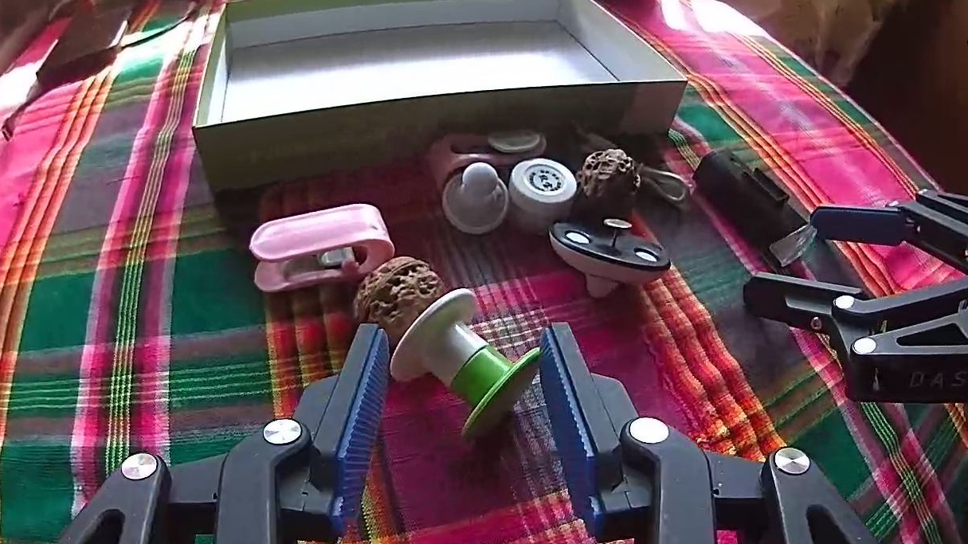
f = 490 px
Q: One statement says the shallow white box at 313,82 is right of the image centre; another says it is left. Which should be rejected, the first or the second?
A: the first
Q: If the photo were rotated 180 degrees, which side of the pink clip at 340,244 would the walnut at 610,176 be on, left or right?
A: left
